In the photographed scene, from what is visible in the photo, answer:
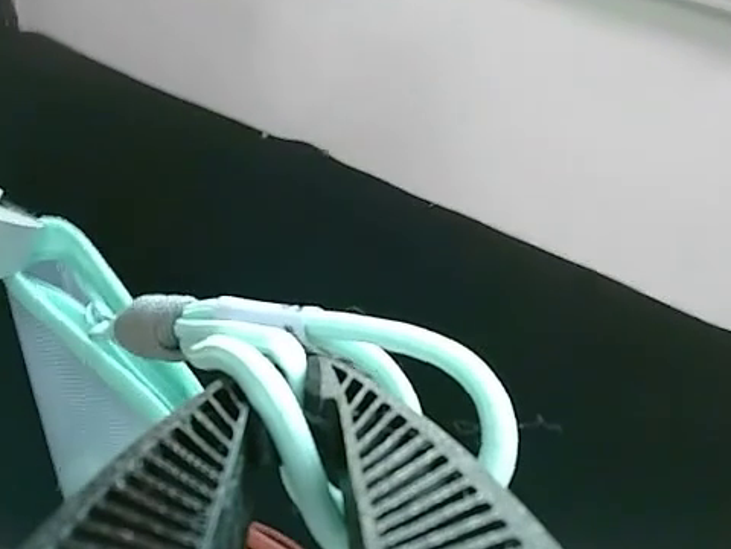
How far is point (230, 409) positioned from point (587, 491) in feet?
1.297

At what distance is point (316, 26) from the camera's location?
606 millimetres

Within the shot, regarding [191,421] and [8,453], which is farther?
[8,453]

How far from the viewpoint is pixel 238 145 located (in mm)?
665

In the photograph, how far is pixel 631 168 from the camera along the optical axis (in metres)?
0.564

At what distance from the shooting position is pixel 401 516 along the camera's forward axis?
0.089m

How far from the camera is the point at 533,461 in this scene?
0.465m

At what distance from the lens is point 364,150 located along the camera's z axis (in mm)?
667

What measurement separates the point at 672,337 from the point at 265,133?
418 mm

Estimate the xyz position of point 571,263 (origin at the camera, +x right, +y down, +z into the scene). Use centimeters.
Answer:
(17.9, -1.0, 60.1)

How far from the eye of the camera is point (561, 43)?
526mm

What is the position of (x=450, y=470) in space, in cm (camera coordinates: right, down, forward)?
(1.2, 2.7, 9.6)

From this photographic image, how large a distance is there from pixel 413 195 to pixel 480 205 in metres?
0.063

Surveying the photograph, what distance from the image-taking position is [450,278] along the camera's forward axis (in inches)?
22.50

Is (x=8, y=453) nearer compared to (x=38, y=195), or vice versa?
(x=8, y=453)

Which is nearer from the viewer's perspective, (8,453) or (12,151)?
(8,453)

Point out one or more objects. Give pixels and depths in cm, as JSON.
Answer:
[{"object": "white wall", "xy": [526, 136], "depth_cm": 58.4}]

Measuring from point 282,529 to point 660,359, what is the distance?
316 mm
